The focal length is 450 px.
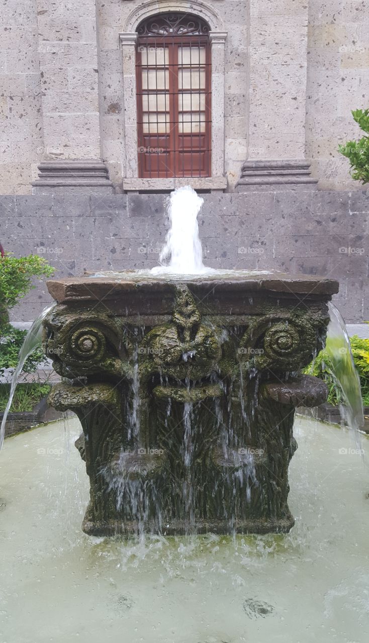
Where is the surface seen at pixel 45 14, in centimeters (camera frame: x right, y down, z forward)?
(-241, -532, 779)

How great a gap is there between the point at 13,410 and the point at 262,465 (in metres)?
2.91

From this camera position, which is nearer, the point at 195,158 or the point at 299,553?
the point at 299,553

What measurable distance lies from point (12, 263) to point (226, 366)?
3078 mm

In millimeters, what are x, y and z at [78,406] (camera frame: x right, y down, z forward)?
(-589, 474, 2506)

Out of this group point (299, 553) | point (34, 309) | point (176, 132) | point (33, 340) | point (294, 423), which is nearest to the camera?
point (299, 553)

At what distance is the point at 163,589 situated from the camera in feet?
7.43

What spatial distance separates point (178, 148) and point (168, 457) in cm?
761

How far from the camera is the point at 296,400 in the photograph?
2.45m

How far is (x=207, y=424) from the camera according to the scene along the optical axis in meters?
2.72

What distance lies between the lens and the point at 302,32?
7.92m

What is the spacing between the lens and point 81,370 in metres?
2.49

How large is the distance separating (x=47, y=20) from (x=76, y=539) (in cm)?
848

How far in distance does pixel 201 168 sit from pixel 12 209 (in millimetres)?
3790

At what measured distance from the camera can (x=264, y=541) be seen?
2.64 meters

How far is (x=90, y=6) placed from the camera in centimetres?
786

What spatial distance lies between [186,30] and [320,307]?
823 centimetres

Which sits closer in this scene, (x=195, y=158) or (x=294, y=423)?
(x=294, y=423)

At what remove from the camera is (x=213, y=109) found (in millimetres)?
8625

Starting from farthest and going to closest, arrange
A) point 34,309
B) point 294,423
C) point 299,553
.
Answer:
point 34,309
point 294,423
point 299,553

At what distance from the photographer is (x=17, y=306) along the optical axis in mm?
7418

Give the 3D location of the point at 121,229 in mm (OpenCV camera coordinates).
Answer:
(-1038, -1522, 7465)

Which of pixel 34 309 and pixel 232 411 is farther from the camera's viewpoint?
pixel 34 309
